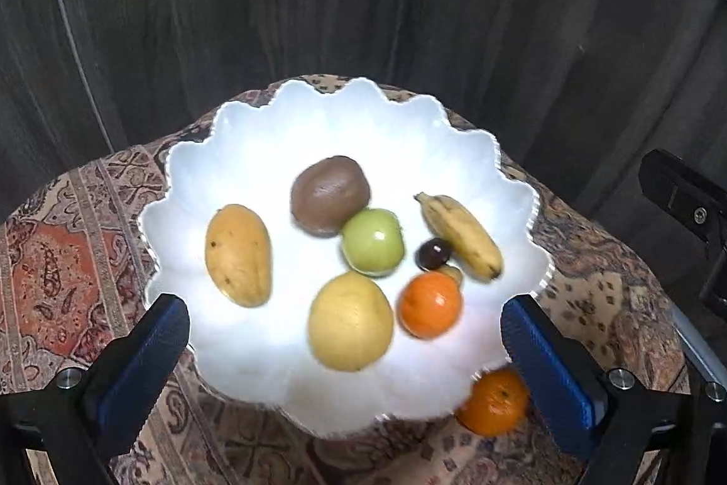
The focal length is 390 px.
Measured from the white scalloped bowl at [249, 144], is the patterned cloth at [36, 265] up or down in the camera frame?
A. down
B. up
A
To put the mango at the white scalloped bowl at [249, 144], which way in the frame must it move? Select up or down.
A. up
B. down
A
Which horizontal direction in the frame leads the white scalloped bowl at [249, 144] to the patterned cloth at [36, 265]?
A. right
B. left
B
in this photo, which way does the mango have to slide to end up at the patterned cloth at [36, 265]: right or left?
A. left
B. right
A
